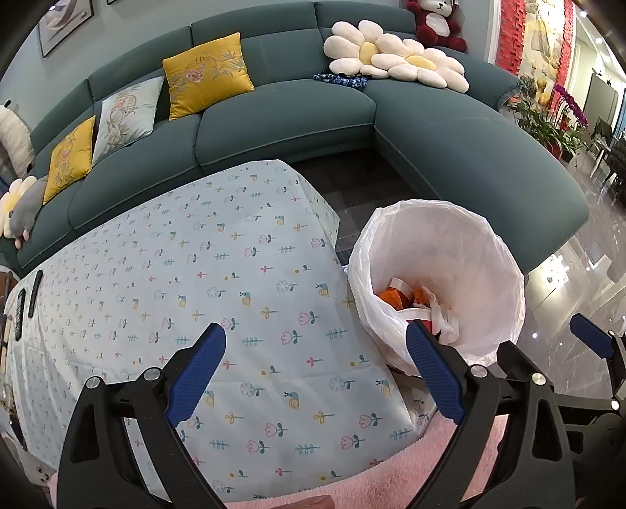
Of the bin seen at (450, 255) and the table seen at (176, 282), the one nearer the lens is the table.
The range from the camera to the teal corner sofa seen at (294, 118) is 75.4 cm.
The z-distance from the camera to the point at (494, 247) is 29.0 cm.
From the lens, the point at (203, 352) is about 8.8 cm away.
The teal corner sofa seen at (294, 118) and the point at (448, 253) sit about 68.3 cm from each other.
